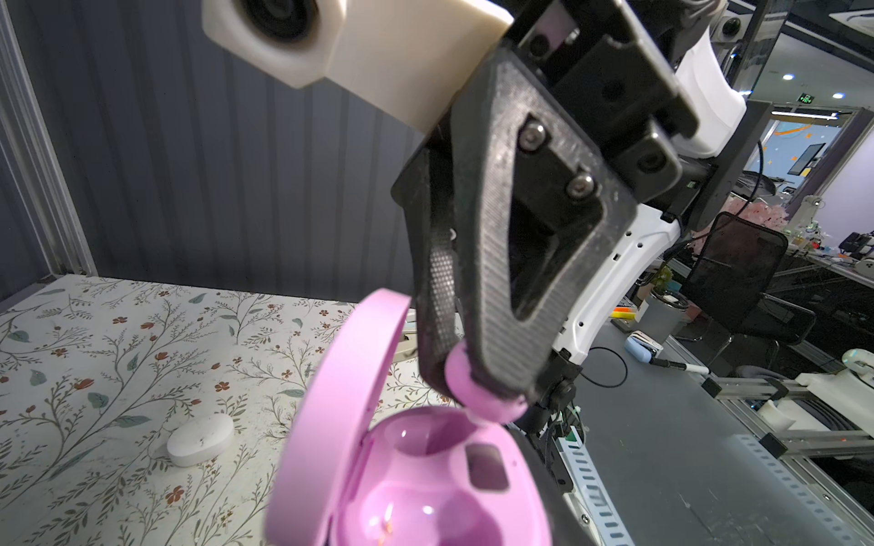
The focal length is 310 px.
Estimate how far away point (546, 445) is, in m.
0.440
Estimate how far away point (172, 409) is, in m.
0.379
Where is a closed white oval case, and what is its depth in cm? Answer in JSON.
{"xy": [200, 440], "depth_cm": 33.2}
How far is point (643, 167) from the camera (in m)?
0.085
